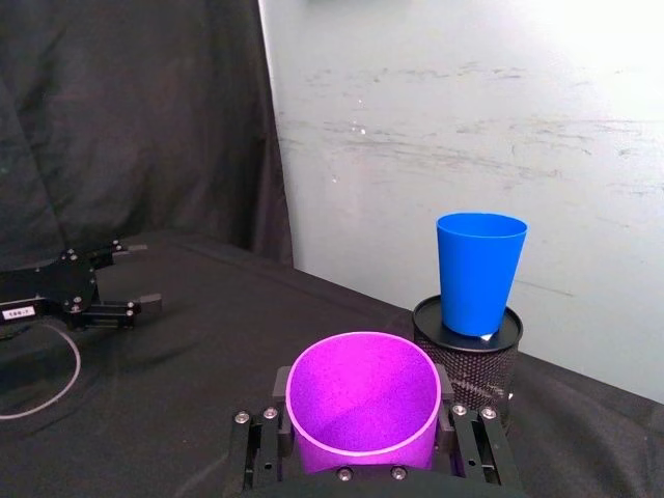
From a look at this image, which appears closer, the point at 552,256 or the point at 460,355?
the point at 460,355

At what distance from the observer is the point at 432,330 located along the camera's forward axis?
31.3 cm

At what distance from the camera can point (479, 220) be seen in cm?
33.2

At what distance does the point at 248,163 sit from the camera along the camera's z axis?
0.972 meters

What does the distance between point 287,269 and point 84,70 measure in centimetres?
50.0

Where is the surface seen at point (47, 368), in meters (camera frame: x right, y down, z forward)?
(-0.306, 0.128, 0.436)

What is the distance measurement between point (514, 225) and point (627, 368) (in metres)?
0.482

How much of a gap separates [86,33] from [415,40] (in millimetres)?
564

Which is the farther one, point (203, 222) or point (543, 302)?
point (203, 222)

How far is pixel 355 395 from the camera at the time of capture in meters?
0.166

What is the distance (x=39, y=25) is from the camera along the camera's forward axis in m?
0.654

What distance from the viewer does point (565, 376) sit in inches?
15.83

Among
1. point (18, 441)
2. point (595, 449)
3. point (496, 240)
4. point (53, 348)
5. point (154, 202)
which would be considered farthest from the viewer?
point (154, 202)

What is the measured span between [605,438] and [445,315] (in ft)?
0.551

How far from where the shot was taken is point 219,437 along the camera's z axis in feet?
1.134

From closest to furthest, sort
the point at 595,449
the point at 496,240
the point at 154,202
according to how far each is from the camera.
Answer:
1. the point at 496,240
2. the point at 595,449
3. the point at 154,202

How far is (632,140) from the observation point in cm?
52.8

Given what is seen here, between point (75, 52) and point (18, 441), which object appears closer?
point (18, 441)

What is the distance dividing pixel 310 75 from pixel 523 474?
2.701ft

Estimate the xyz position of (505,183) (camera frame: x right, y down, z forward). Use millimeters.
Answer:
(283, -108, 661)

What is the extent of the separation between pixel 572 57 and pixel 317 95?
499 millimetres

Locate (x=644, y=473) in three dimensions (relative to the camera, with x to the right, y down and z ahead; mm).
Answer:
(230, 164, 298)

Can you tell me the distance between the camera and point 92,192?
0.758m
